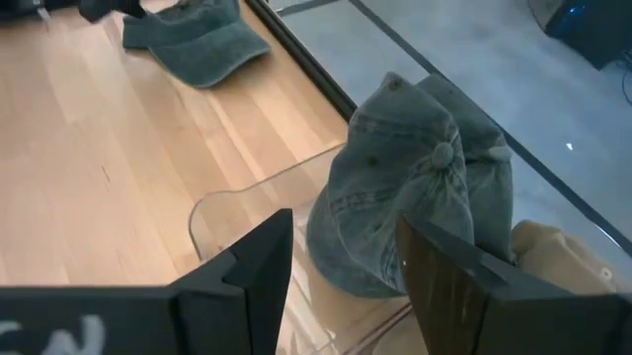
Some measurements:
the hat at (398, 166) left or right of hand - Right.
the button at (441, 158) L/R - Right.
